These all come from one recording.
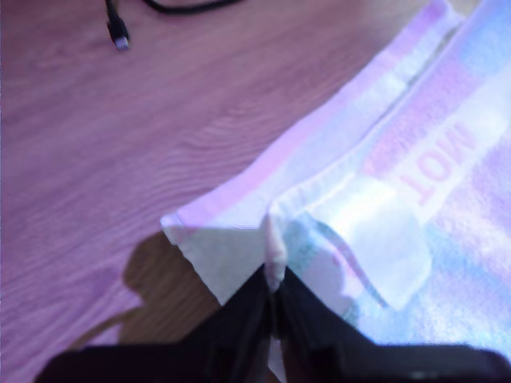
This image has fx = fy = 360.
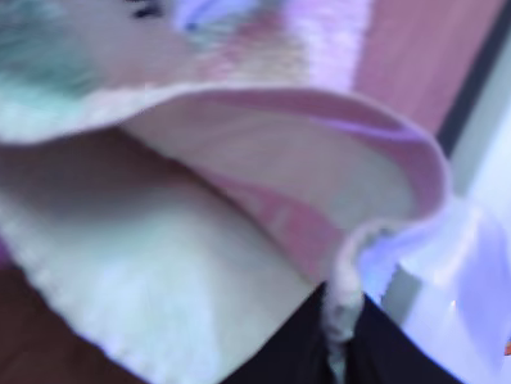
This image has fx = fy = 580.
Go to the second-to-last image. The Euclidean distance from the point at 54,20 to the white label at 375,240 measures 11 in.
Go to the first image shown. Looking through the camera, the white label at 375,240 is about 6 in away.
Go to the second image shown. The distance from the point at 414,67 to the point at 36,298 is 6 in.
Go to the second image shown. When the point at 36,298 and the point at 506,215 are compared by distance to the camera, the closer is the point at 36,298.
